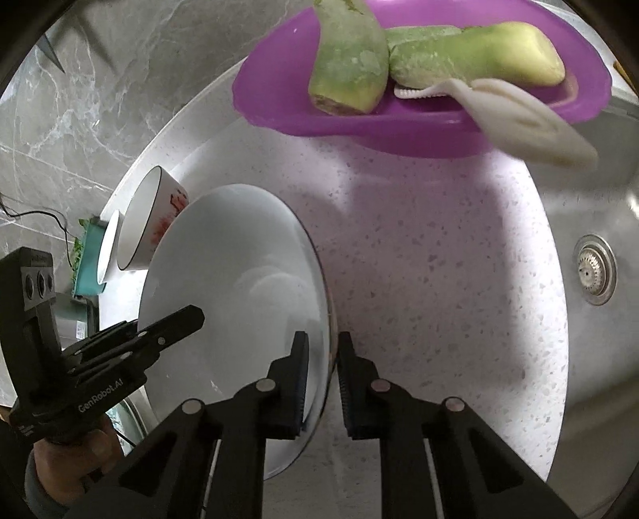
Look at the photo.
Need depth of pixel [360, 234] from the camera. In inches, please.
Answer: 5.3 inches.
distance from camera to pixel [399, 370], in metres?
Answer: I'd say 0.110 metres.
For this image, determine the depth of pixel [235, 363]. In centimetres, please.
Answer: Roughly 16.7 centimetres.
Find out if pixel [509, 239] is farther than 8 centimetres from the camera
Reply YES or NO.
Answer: YES.
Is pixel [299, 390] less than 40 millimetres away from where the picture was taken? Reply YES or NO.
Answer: NO.
